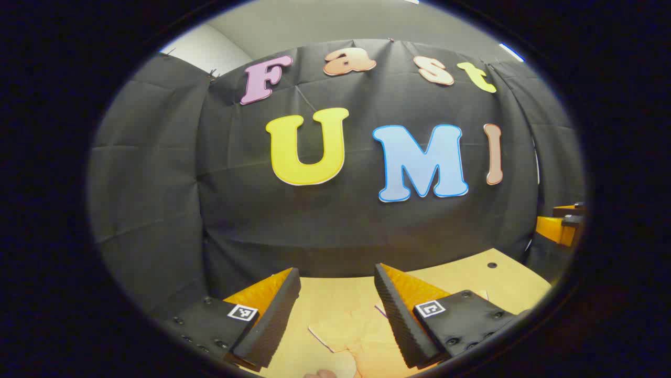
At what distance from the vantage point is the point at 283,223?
666 mm

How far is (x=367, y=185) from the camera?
63.3 cm

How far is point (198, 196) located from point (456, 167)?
1.237 meters

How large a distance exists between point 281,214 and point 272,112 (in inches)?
21.30

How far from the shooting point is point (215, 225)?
0.676 metres

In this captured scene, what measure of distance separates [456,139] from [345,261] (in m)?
0.763

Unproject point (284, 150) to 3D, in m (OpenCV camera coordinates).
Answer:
(-0.208, -0.200, 0.653)

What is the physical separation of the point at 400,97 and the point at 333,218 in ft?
2.114

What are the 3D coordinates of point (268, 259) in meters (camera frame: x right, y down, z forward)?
(-0.310, 0.350, 0.683)

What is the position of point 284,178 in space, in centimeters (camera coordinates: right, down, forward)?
(-20.1, -6.5, 65.3)

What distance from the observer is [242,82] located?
2.211 ft

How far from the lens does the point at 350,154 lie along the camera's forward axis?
635 millimetres

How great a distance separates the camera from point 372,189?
632mm

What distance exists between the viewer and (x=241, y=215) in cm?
67.3

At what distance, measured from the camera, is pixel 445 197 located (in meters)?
0.584

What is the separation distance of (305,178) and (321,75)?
57.8 cm

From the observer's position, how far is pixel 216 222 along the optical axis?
676mm

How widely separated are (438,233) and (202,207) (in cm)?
114.2
